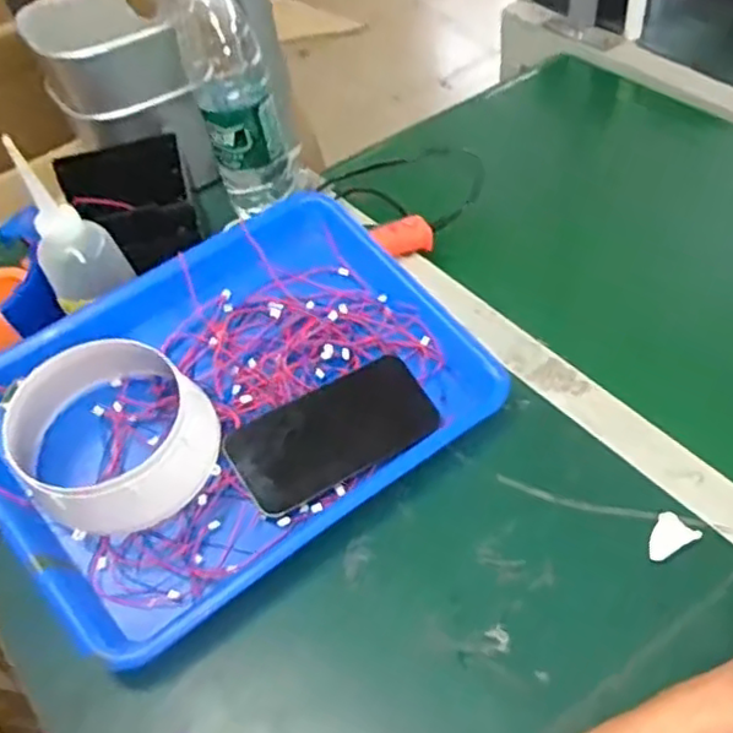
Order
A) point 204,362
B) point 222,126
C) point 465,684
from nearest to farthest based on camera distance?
point 465,684 → point 204,362 → point 222,126

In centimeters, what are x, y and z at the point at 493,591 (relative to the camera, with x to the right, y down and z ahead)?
(8.2, 14.6, 44.9)

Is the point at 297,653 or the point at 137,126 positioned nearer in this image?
the point at 297,653

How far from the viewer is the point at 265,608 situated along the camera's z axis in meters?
0.454

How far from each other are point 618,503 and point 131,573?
32.7 centimetres

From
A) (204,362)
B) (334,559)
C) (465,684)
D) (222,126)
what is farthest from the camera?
(222,126)

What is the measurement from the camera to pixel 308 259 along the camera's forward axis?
616mm

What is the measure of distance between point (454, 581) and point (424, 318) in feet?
0.696

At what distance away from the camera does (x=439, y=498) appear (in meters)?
0.505

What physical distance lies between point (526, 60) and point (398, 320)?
591mm

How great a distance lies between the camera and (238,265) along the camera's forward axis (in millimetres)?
605

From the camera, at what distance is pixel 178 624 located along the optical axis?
1.453ft

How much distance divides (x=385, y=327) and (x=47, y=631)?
1.017 feet

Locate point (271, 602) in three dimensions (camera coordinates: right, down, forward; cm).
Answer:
(-6.0, 15.1, 45.8)

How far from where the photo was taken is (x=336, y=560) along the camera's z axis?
0.478 m

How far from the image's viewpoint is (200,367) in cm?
56.1

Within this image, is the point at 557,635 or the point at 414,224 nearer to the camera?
the point at 557,635

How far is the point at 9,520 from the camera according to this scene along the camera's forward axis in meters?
0.485

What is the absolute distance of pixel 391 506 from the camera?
0.506 metres

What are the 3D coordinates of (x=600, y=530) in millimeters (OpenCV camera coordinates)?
(156, 109, 460)

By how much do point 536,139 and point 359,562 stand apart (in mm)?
658

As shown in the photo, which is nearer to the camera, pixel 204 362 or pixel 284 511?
pixel 284 511

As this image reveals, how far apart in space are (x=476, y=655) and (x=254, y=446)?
21.0cm
